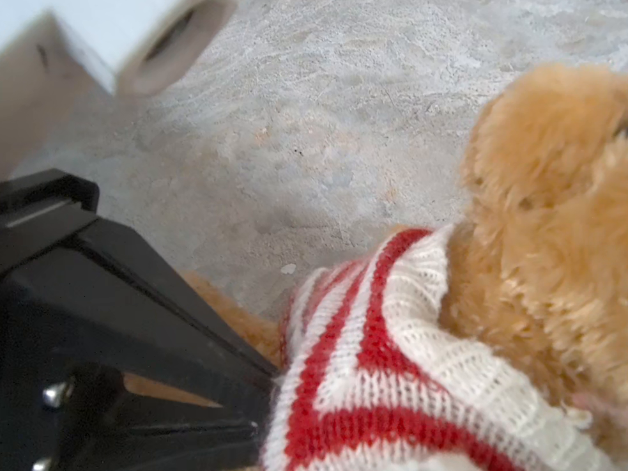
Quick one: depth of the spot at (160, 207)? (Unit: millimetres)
It's about 338 mm away.

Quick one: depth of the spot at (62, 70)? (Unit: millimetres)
It's about 116 mm away.

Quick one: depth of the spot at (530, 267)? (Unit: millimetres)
It's about 89 mm away.

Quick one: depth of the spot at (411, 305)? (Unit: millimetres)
It's about 97 mm away.

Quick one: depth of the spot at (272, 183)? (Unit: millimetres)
It's about 306 mm away.

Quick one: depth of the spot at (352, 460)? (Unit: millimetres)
It's about 79 mm away.

